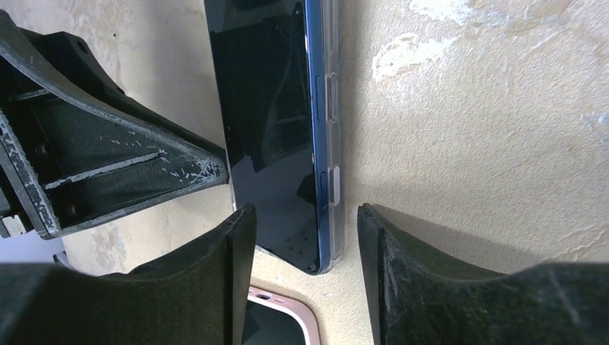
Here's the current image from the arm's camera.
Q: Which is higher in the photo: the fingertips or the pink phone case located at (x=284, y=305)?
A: the fingertips
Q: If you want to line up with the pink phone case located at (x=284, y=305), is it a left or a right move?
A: left
